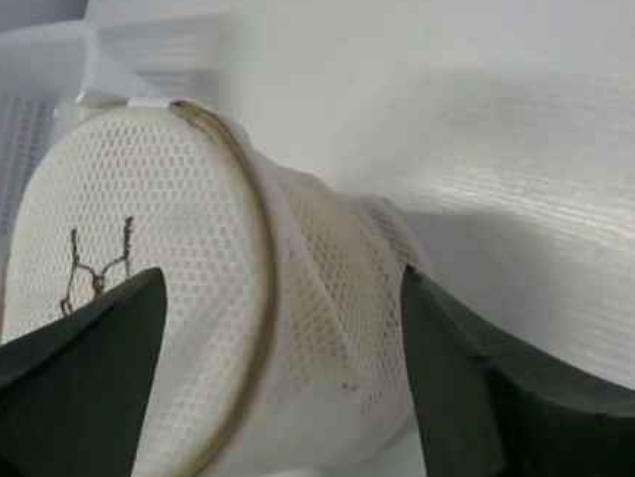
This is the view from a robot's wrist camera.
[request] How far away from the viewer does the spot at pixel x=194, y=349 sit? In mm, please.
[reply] 196 mm
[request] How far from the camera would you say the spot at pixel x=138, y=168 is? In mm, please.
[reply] 224 mm
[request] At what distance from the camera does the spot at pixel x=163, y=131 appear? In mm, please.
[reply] 218 mm
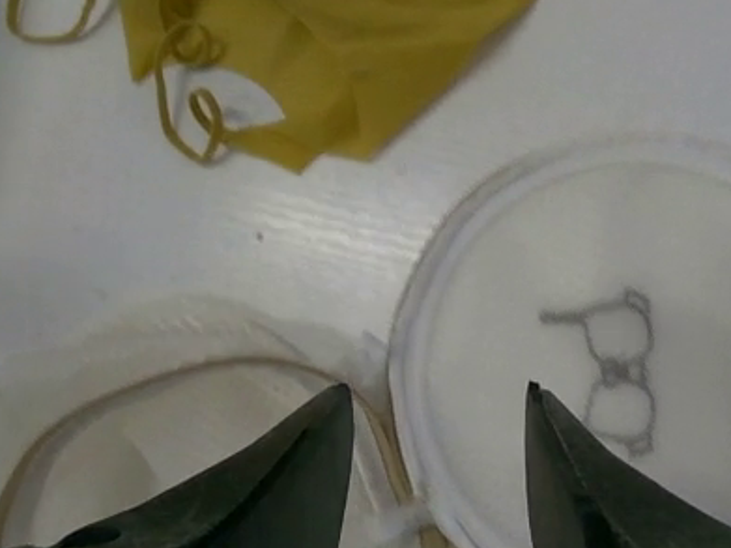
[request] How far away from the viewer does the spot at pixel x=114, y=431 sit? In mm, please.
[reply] 261 mm
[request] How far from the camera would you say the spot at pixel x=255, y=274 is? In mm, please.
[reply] 300 mm
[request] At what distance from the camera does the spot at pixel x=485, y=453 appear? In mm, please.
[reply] 253 mm
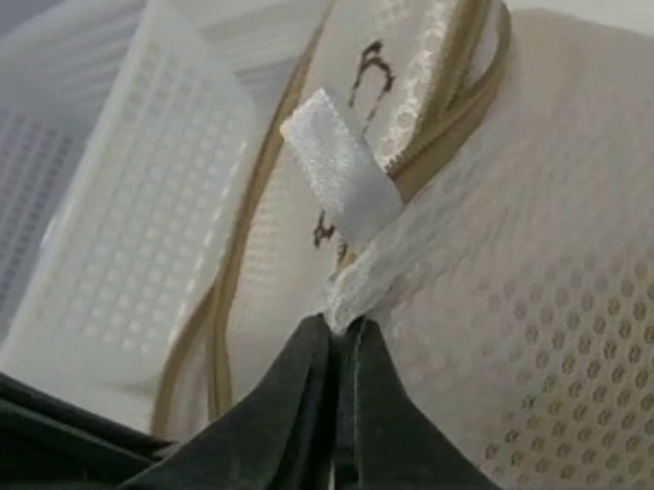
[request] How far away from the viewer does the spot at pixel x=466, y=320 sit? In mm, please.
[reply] 142 mm
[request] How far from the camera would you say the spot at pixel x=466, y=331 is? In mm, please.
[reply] 142 mm
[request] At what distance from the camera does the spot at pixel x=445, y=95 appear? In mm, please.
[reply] 147 mm
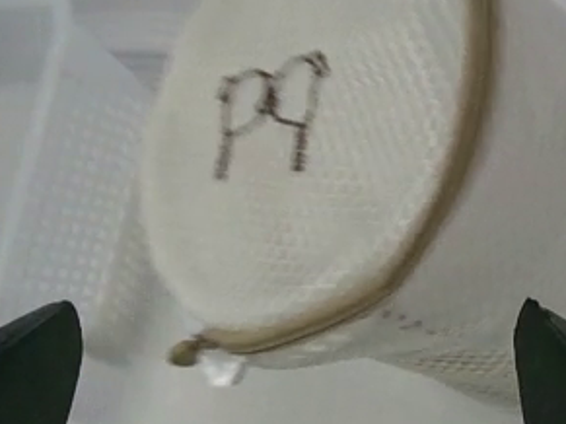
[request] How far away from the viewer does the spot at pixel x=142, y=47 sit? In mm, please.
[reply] 594 mm
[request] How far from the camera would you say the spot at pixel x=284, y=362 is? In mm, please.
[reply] 233 mm
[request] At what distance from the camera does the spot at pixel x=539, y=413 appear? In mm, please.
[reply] 130 mm
